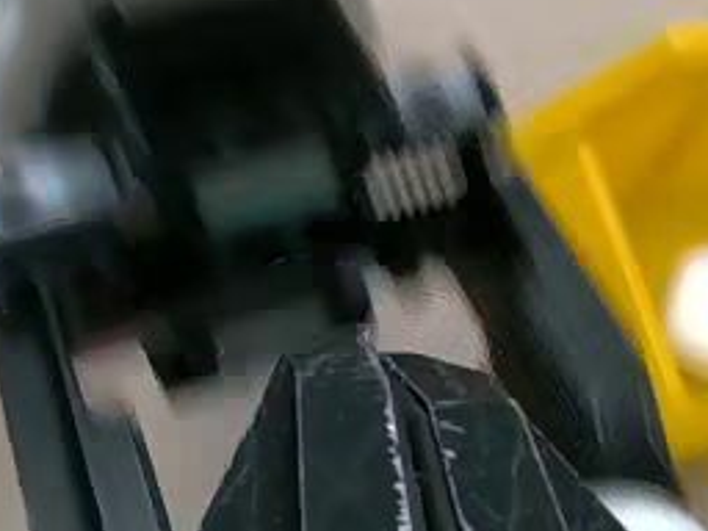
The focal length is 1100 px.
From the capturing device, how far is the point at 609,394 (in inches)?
5.71

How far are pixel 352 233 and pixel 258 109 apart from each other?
0.074 feet

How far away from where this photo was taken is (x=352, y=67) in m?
0.159

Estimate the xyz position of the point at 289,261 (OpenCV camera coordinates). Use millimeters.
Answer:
(-9, -1, 158)

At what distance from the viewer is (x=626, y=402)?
0.145 m

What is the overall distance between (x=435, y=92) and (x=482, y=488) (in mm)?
104

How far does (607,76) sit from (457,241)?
180 millimetres

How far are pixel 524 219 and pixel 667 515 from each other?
0.048 meters

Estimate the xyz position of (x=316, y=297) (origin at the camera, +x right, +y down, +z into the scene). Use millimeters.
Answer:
(-6, 5, 163)

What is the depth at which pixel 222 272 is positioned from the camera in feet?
0.507

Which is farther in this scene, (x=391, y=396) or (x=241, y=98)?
(x=241, y=98)

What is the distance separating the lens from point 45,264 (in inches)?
5.71

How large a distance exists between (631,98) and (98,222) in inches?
8.81

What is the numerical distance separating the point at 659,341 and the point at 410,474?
0.816 ft

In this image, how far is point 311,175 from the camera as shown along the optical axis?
5.87 inches

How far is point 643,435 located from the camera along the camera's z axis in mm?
143

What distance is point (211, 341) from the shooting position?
161 millimetres

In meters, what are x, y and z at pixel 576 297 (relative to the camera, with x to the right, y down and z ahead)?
(0.031, 0.004, 0.154)

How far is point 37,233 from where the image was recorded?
0.142 meters
